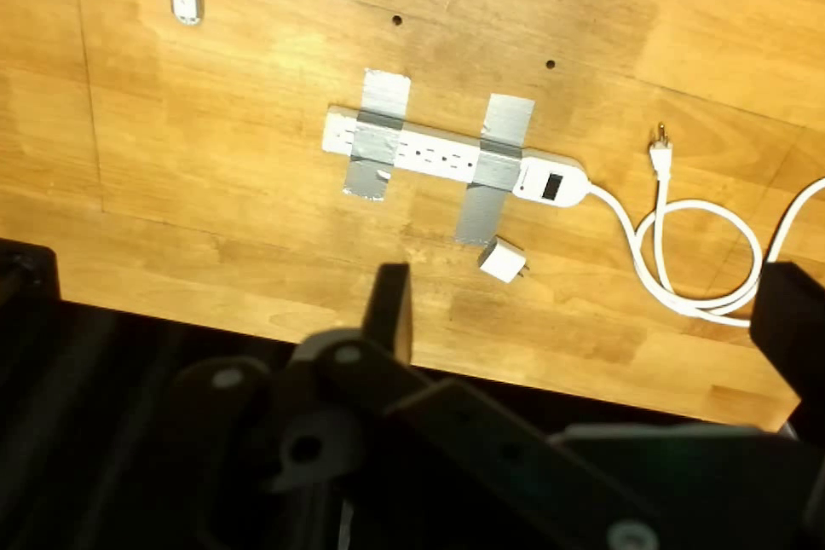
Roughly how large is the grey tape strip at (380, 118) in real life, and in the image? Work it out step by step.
Physical size ~ 14.3 cm
Edges: (365, 198), (389, 73)
Size in the image = sqrt((389 - 365)**2 + (198 - 73)**2) = 127 px
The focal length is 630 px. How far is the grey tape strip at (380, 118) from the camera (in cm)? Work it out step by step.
Distance = focal length * physical size / size in the image = 630 * 14.3 / 127 = 70.9 cm
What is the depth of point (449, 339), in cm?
84.4
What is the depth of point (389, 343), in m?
0.122
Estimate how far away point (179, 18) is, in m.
0.615
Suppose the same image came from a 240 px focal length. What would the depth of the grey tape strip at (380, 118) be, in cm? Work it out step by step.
Distance = focal length * physical size / size in the image = 240 * 14.3 / 127 = 27.0 cm
